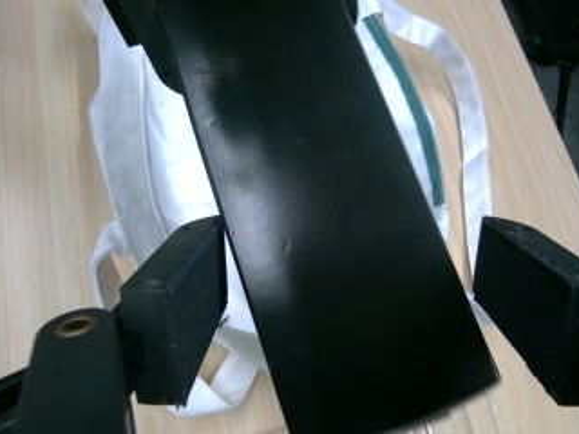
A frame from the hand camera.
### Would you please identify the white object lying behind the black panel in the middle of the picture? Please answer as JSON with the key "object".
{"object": "white fabric bag with straps"}

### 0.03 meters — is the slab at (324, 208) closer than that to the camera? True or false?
False.

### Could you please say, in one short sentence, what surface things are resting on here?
They are resting on a light wood-grain surface.

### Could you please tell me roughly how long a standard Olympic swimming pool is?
About 50 metres

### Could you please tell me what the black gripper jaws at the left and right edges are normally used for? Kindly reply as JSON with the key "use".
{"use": "grasping and holding objects"}

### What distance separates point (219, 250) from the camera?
0.106 meters.

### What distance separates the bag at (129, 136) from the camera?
0.264 meters.

